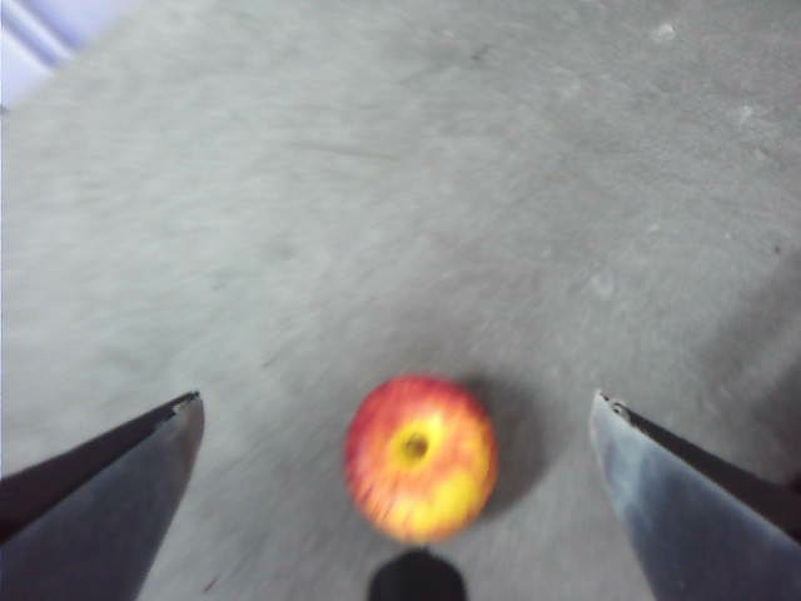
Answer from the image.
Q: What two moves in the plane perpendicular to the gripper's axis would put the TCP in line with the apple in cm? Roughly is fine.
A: Right: 0 cm, down: 7 cm.
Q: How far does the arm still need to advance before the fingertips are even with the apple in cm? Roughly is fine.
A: Approximately 9 cm.
